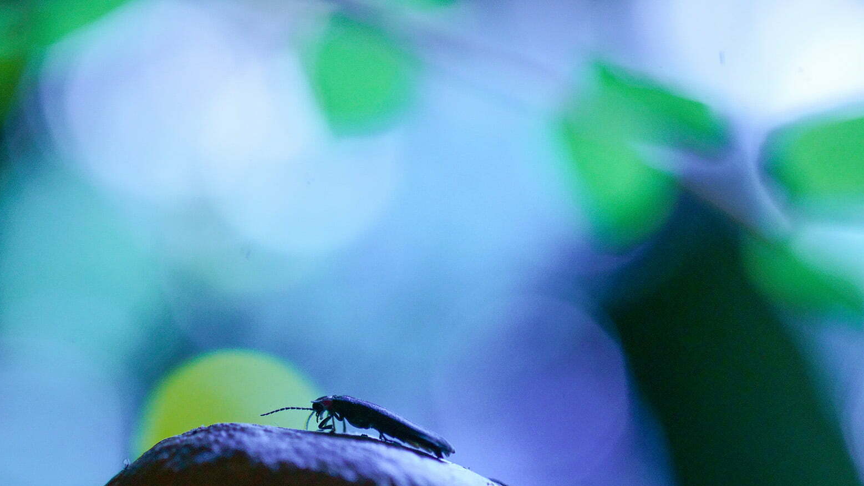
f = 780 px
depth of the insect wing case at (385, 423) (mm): 65
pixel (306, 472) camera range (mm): 49
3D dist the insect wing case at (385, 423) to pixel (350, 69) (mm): 40
